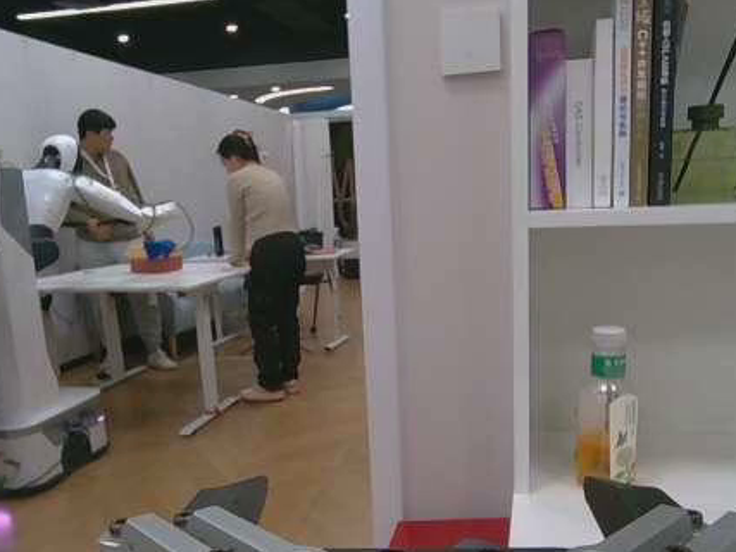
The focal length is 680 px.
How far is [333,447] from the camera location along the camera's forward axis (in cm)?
298.3

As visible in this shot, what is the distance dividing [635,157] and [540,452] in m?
0.42

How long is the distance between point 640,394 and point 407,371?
1.176ft

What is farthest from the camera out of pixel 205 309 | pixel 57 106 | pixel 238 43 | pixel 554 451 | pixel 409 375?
pixel 238 43

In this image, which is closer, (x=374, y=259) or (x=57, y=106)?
(x=374, y=259)

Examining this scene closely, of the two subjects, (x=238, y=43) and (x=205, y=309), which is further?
(x=238, y=43)

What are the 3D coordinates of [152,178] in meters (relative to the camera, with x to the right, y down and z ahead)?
(-1.624, -0.729, 5.254)

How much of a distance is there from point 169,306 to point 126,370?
50.4 centimetres

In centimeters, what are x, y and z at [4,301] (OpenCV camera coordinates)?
(-135.1, 9.5, 255.7)

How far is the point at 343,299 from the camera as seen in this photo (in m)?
6.22

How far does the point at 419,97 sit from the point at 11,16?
6035mm

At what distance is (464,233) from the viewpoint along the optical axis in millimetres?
1034

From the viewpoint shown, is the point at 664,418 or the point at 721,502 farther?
the point at 664,418

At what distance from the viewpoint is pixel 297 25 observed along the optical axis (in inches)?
231.88

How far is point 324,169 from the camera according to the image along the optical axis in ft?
17.93

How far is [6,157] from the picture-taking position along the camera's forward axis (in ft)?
13.46

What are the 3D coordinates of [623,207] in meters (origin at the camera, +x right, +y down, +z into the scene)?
(0.299, -0.080, 0.793)

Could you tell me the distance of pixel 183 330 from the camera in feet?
16.53

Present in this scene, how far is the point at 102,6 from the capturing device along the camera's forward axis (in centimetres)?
617.2

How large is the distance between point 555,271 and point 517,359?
0.848 feet

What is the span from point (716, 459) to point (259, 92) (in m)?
5.54

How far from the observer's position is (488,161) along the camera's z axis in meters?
1.01

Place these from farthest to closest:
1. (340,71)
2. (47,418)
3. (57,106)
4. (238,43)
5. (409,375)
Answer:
(238,43), (340,71), (57,106), (47,418), (409,375)
